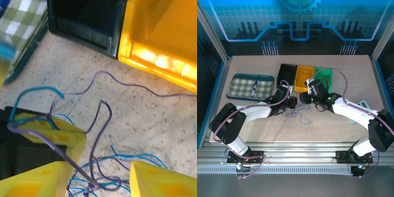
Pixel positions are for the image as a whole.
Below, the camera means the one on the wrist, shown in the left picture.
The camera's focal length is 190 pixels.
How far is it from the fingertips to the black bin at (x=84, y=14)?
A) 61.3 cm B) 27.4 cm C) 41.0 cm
B
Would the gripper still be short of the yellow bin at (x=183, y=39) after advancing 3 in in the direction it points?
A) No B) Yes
B
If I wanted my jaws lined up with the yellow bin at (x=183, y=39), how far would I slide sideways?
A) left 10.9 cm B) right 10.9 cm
B
